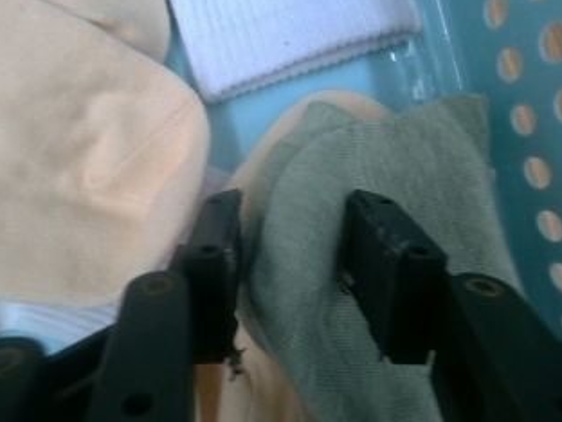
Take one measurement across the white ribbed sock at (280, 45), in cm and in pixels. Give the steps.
Real size ≈ 6.4 cm
Opposite edges: (184, 45), (391, 45)
Size in pixels = 391 - 184 = 207 px
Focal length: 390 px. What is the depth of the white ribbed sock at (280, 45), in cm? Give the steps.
Depth = focal length × real size / size in pixels = 390 × 6.4 / 207 = 12.1 cm
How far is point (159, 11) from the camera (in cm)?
11.5
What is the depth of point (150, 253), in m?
0.109
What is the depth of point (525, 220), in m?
0.108
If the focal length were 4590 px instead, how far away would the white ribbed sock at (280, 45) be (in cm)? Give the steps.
Depth = focal length × real size / size in pixels = 4590 × 6.4 / 207 = 141.9 cm
